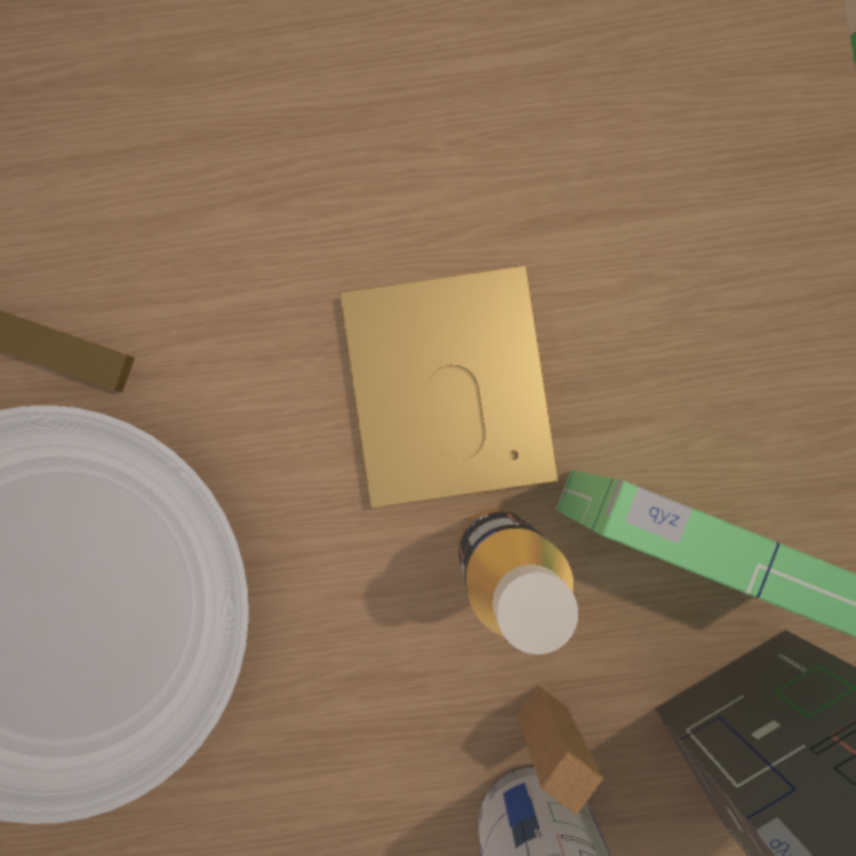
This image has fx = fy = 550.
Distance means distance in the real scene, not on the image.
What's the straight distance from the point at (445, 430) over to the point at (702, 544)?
0.144 meters
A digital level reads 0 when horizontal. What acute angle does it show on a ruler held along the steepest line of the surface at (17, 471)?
17 degrees
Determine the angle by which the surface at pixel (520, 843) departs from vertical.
0 degrees
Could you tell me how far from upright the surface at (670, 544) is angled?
90 degrees
